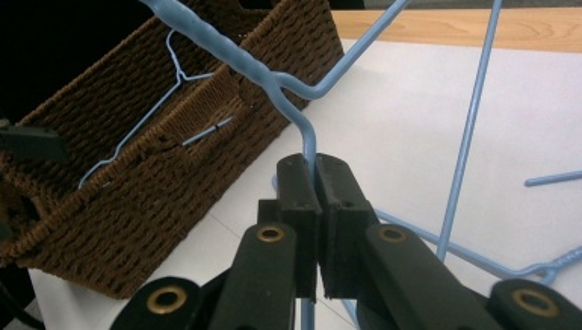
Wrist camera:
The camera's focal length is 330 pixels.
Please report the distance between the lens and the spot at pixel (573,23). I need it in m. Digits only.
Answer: 0.340
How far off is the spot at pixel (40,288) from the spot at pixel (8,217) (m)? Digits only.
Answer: 0.149
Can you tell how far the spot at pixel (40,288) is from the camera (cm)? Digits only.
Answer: 37.3
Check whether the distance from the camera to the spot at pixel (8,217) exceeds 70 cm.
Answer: No
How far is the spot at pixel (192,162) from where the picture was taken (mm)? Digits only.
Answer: 311
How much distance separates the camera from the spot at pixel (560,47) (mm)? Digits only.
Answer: 328
